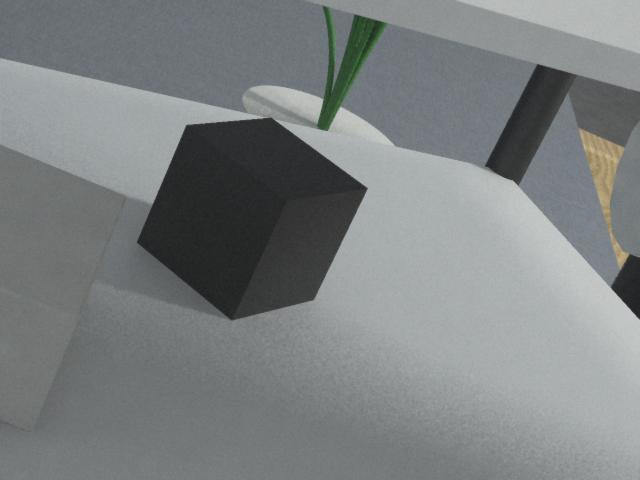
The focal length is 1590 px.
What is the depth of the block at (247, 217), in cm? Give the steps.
Physical size: about 6.6 cm
Edge pixels: (164, 177), (333, 259)
Size in the image = sqrt((333 - 164)^2 + (259 - 177)^2) = 188 px
Distance = focal length * physical size / size in the image = 1590 * 6.6 / 188 = 55.8 cm
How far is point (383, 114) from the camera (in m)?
1.319
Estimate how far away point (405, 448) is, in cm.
50.0
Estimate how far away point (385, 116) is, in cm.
131.7
